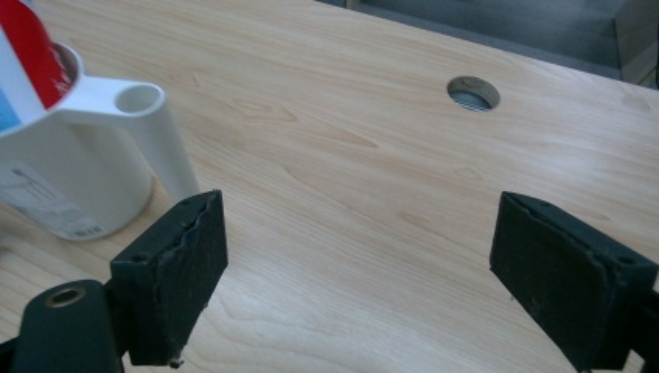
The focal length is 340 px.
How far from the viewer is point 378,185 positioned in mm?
248

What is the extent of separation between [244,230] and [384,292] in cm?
9.8

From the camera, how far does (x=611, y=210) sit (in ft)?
0.804

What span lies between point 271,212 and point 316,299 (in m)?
0.067

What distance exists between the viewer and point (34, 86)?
0.499 ft

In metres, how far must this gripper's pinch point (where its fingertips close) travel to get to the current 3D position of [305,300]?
0.108

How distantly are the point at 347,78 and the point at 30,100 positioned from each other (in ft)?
0.766

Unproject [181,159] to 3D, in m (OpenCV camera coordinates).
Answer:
(-0.079, -0.015, 0.181)

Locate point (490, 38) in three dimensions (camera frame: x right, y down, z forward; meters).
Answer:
(0.662, -0.610, 1.366)

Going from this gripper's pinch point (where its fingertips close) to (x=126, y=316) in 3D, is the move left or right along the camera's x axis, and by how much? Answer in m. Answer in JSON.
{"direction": "left", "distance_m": 0.047}

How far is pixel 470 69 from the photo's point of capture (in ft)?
1.092

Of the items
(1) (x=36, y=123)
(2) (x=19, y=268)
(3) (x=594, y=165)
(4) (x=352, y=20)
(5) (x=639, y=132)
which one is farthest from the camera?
(4) (x=352, y=20)

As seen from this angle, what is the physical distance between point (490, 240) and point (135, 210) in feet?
0.772

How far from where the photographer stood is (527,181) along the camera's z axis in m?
0.257

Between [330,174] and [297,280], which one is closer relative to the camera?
[297,280]

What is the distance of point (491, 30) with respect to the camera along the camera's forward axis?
1.401 metres

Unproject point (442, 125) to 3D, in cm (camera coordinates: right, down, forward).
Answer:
(9.7, -5.3, 28.7)

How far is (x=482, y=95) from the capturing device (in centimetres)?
31.6

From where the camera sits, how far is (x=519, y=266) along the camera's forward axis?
0.086 m

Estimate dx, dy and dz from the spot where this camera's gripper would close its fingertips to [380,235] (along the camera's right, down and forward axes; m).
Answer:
(0.026, 0.024, 0.113)

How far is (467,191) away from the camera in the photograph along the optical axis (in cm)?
24.9

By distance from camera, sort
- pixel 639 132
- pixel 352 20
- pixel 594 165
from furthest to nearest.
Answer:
1. pixel 352 20
2. pixel 639 132
3. pixel 594 165

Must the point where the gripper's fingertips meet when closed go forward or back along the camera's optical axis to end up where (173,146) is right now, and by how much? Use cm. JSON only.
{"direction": "forward", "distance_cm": 5.9}

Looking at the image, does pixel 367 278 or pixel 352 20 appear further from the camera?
pixel 352 20

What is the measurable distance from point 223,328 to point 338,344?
0.065 meters

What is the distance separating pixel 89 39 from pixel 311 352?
0.364 meters
